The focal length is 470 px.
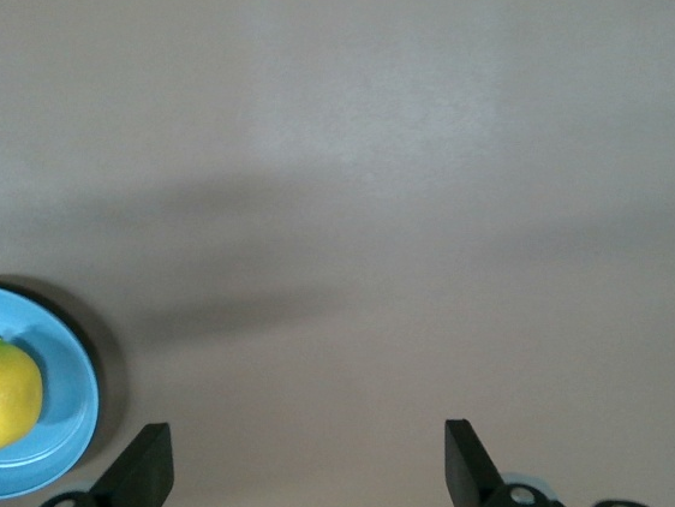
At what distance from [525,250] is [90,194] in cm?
38.5

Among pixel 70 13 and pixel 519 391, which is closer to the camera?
pixel 70 13

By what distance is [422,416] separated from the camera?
0.45 meters

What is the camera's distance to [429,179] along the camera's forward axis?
0.41 metres

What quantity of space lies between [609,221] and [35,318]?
0.52 meters

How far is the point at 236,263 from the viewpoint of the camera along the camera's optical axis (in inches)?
16.18

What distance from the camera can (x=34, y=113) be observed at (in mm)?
376

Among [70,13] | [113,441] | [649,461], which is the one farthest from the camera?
[649,461]

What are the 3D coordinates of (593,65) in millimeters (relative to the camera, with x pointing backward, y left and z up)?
(-395, -220, 161)

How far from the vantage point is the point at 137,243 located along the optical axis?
40.2 cm

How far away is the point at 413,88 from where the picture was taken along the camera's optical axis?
390mm

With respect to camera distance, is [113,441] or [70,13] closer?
[70,13]

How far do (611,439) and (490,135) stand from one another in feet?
1.11

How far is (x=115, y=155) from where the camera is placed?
1.268ft

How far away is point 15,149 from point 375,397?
14.98 inches

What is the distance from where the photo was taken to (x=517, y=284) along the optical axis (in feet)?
1.41

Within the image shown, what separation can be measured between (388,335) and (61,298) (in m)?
0.29

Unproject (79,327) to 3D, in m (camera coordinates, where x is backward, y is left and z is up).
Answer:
(-0.414, 0.231, -0.066)

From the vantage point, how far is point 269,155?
394mm

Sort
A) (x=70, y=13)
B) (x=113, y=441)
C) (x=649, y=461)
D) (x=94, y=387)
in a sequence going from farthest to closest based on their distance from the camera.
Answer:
(x=649, y=461) > (x=113, y=441) > (x=94, y=387) > (x=70, y=13)

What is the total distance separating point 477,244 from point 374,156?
123mm

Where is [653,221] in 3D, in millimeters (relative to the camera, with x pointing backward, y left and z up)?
(-427, -295, 30)

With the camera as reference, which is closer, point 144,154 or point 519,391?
point 144,154
